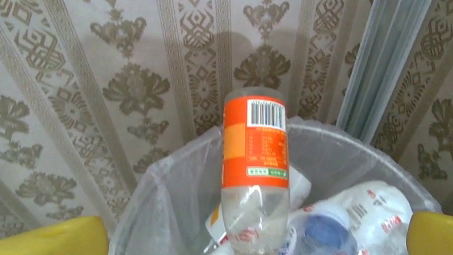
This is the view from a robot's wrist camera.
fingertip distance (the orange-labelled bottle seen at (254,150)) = 15.7 centimetres.
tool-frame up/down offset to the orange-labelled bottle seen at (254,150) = 6.4 centimetres down.
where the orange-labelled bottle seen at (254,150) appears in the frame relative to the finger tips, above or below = Above.
